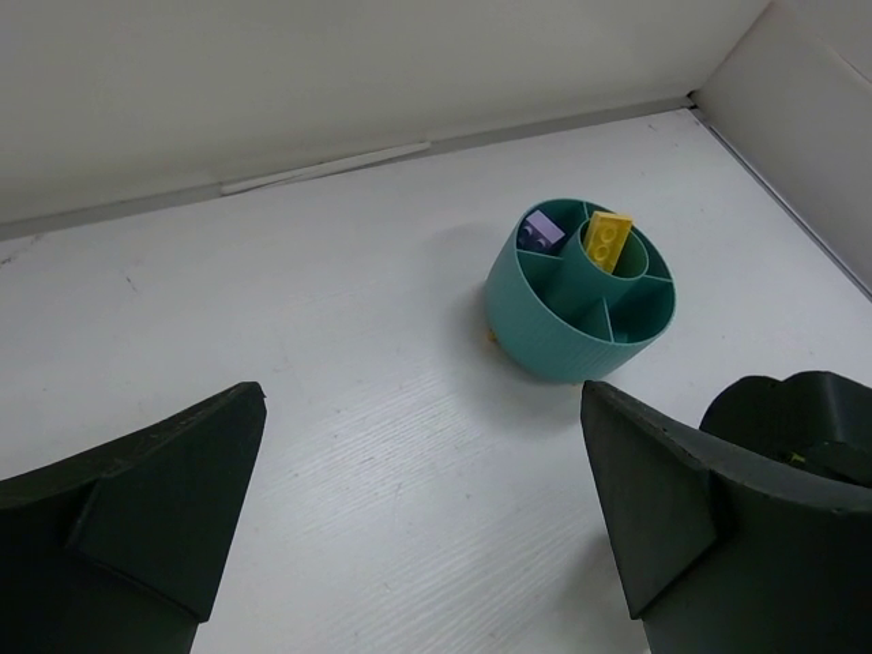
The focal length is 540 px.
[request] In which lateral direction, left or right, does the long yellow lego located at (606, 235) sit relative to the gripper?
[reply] right
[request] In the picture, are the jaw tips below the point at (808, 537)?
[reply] no
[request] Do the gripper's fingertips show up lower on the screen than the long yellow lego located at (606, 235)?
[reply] yes
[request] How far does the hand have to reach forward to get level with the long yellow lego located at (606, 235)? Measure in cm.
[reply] around 24.9 centimeters
